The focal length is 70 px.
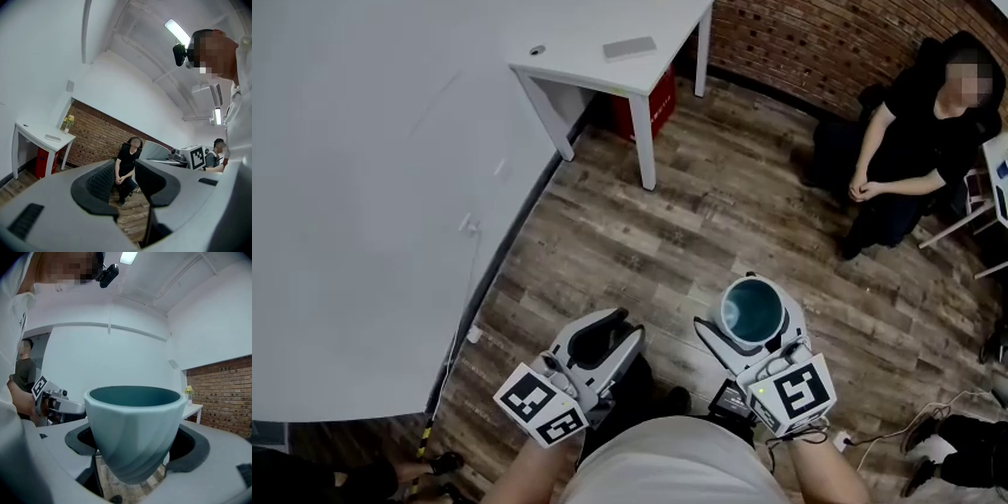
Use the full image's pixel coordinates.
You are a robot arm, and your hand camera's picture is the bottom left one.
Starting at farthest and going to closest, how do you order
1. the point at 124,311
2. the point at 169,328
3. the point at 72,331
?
the point at 169,328
the point at 124,311
the point at 72,331

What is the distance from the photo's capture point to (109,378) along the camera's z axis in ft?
3.389

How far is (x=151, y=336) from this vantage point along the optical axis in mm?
1322

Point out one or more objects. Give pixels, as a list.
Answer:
- cup [135,429]

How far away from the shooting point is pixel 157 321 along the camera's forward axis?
1.366m

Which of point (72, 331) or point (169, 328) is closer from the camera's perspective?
point (72, 331)

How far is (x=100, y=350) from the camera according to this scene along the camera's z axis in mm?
1037

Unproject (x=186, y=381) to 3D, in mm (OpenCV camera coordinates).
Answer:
(1250, 75, 1257)

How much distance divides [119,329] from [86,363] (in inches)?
30.29

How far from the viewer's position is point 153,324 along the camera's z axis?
1.315 meters

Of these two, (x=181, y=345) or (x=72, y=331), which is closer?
(x=72, y=331)

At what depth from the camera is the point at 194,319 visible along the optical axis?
829 millimetres

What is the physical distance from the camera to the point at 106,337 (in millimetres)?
1077

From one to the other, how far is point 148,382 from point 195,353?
39.44 inches

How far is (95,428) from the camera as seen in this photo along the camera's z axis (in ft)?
0.215

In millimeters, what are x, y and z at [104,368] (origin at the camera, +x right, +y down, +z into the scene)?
(-306, -133, 1027)

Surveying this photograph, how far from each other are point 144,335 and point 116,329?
532mm

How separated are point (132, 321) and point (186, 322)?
1108 millimetres
